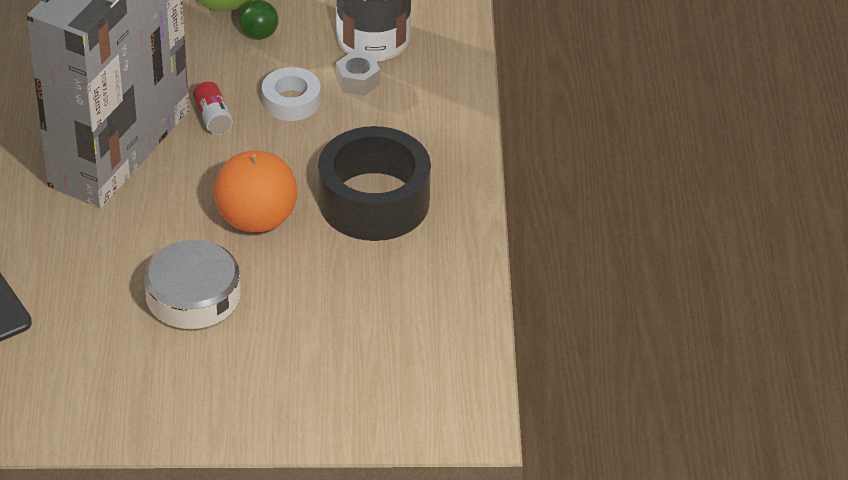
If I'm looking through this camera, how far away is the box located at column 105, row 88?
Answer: 2.20m
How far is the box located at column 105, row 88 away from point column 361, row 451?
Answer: 0.41m
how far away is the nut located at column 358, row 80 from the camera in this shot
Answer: 2.38m
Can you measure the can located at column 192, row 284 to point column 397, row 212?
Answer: 0.21m
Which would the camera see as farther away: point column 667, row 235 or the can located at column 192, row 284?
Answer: point column 667, row 235
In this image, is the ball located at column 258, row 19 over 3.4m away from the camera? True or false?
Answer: false
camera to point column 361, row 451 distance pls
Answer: 2.08m
